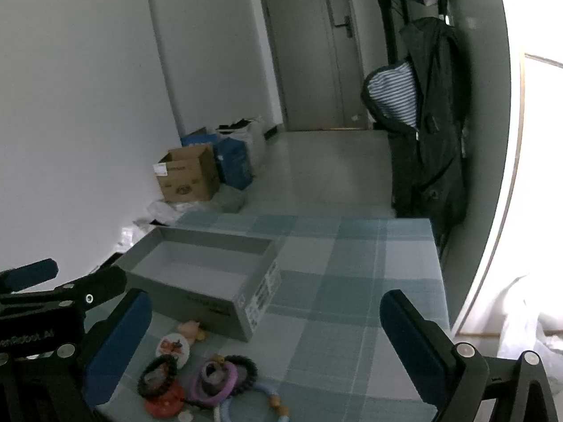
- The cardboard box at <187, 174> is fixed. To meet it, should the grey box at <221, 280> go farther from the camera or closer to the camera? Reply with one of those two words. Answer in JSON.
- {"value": "farther"}
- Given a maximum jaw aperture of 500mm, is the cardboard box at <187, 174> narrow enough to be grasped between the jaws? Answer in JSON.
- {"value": true}
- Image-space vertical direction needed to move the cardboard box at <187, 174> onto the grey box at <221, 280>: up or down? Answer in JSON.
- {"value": "down"}
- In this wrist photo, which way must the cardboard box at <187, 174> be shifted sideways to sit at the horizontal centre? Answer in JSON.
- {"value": "right"}
